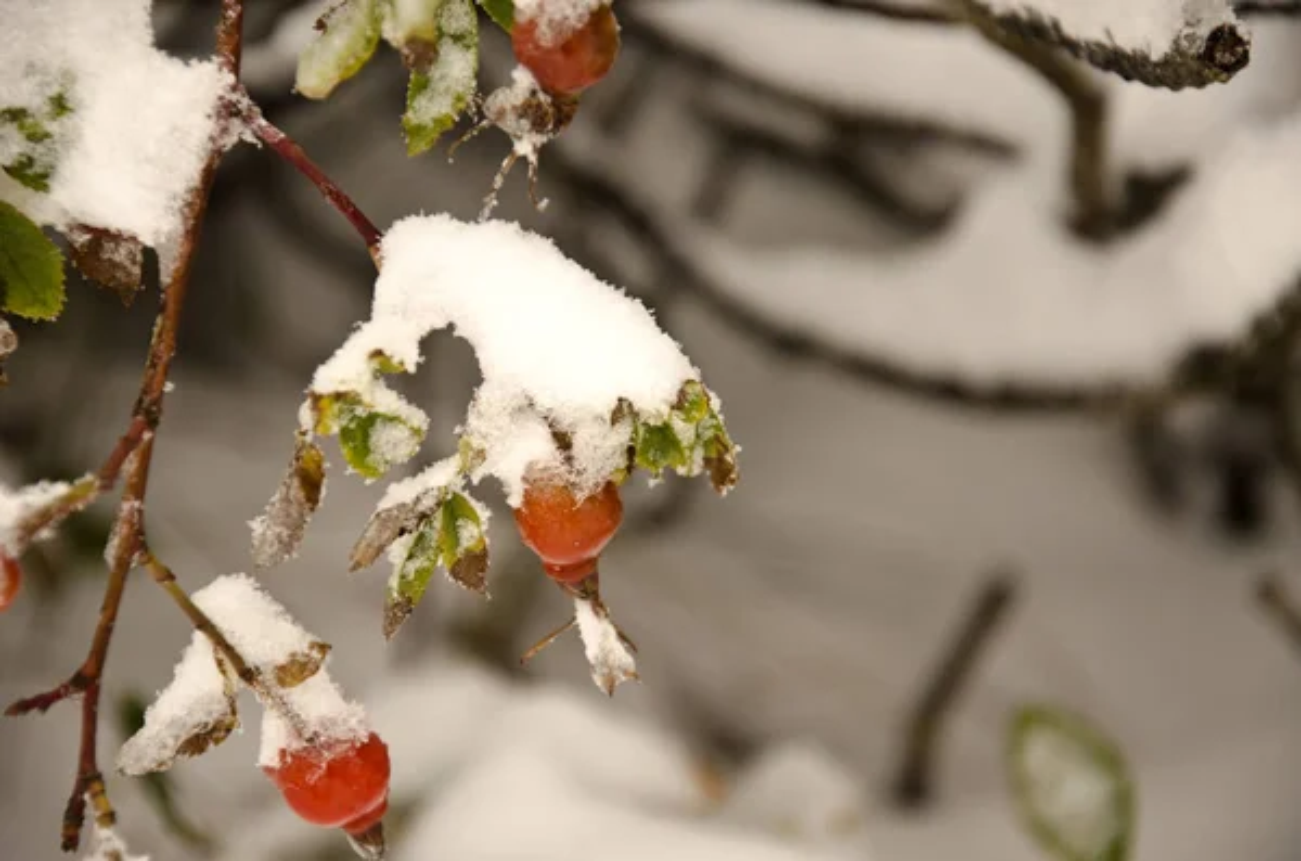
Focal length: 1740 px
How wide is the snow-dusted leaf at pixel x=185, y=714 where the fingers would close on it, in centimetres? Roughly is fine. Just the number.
1

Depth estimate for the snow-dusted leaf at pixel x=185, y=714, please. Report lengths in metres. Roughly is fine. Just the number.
0.19

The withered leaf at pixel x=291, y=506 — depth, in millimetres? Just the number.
182

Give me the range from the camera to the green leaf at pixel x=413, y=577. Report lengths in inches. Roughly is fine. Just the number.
7

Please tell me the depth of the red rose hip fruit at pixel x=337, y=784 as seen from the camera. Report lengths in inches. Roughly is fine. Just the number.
8

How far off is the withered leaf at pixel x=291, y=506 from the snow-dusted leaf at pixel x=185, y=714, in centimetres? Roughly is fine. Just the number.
3

